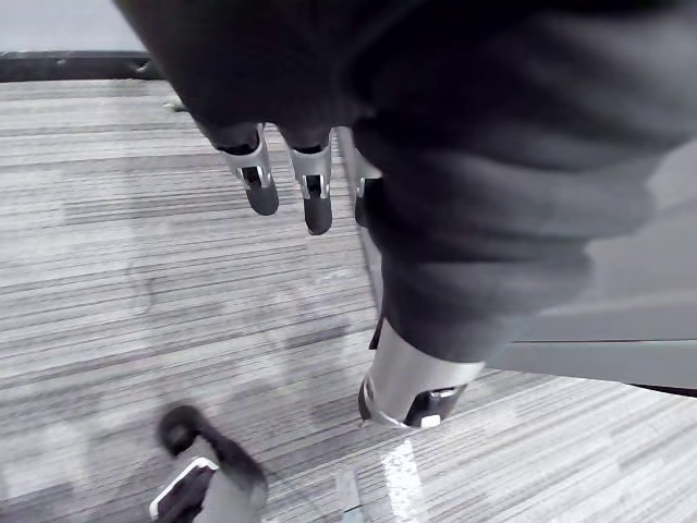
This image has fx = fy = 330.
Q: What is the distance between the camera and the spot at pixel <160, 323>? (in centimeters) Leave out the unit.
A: 53.0
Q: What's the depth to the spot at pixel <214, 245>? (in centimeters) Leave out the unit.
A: 57.1
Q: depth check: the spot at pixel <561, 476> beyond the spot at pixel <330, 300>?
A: Yes
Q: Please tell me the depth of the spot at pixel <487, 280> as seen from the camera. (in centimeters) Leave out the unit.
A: 6.6
